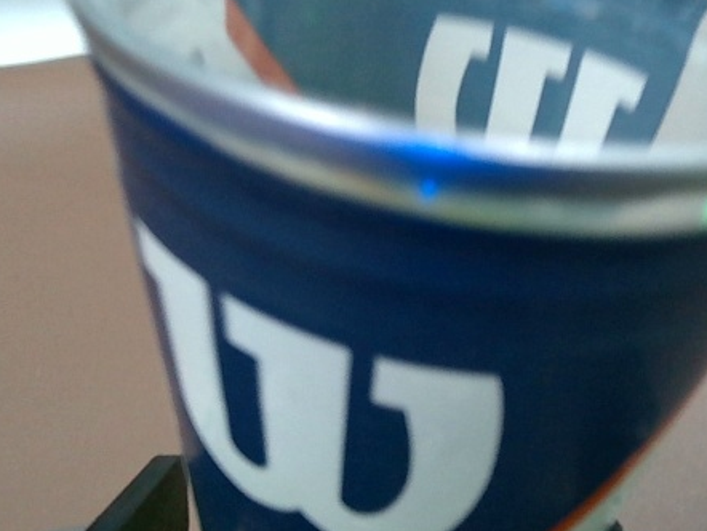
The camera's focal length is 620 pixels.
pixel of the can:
(x=421, y=354)
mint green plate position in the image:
Can't see any mint green plate.
